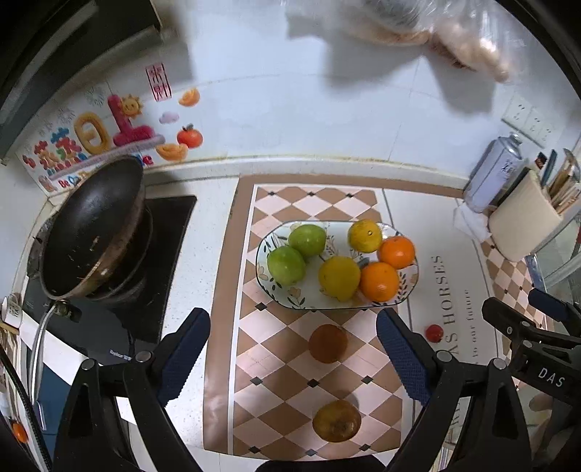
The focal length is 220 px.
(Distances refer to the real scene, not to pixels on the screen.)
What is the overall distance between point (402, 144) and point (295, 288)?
0.380 meters

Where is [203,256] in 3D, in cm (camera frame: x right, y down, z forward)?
(-16.4, 1.9, 39.0)

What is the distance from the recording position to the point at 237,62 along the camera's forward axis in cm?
27.0

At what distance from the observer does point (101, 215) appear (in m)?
0.359

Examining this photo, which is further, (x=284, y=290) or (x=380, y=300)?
(x=284, y=290)

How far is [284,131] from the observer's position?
406mm

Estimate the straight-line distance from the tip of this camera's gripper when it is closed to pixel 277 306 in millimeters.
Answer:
223

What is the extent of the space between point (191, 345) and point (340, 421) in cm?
23.4

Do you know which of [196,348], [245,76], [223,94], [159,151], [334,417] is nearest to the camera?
[196,348]

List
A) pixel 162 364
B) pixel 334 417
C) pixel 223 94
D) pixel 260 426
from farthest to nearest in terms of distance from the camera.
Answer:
1. pixel 223 94
2. pixel 260 426
3. pixel 334 417
4. pixel 162 364

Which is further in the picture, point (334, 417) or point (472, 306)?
point (472, 306)

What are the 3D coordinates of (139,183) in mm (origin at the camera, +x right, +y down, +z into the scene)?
(-242, -101, 284)

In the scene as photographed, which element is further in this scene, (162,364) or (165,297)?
(165,297)

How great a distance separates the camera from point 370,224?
0.345 m

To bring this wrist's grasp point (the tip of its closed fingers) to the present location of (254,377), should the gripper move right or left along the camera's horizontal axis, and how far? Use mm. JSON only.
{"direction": "left", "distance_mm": 56}

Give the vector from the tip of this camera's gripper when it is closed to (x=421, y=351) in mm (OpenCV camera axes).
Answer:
(51, 6, -61)

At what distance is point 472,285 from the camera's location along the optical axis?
34.7cm

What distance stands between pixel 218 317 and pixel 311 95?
0.414 metres

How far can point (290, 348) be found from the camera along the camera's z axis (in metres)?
0.311

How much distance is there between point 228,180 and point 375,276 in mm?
380

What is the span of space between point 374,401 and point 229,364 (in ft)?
0.752

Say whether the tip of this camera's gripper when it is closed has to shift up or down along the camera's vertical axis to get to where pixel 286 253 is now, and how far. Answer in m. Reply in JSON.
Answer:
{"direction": "up", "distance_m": 0.024}

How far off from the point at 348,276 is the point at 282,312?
11.8cm

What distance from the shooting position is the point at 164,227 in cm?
42.0

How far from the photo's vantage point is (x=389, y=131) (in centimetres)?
38.5

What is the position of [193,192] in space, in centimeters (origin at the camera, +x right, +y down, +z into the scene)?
(-23.1, -12.6, 47.4)

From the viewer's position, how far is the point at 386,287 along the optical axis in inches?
11.81
